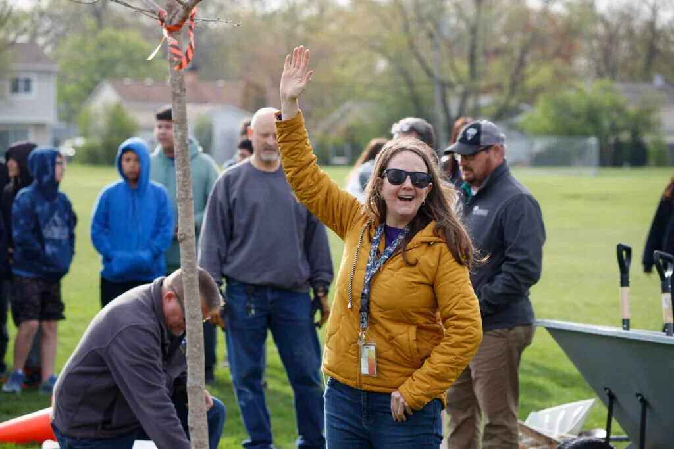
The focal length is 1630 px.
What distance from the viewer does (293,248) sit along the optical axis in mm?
11016

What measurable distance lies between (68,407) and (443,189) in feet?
7.34

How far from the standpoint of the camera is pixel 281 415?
13.6m

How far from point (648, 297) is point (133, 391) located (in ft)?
63.0

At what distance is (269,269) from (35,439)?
214 centimetres

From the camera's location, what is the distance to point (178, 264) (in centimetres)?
1483

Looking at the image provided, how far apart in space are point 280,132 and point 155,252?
6.88m

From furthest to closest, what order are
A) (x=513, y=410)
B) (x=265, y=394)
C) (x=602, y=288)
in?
(x=602, y=288)
(x=265, y=394)
(x=513, y=410)

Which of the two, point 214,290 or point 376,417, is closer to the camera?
point 376,417

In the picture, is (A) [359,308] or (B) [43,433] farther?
(B) [43,433]

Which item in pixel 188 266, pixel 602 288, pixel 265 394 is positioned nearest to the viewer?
pixel 188 266

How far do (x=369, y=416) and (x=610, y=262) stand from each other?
2868 cm

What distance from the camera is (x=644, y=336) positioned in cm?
816

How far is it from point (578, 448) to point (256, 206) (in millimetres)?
2857

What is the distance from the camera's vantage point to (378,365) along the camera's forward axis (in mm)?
6656

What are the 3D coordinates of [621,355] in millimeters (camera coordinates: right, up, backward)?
(1535, -706, -8781)

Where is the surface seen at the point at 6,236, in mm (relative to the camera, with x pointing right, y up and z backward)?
(-3016, -114, -14883)

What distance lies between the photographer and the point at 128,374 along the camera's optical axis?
25.0ft

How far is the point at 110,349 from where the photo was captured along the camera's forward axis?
302 inches

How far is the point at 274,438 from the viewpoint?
1242 centimetres

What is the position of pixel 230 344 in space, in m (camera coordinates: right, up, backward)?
(-0.72, -0.82, -11.07)

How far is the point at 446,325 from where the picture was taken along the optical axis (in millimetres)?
6590

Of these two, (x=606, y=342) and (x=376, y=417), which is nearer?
(x=376, y=417)
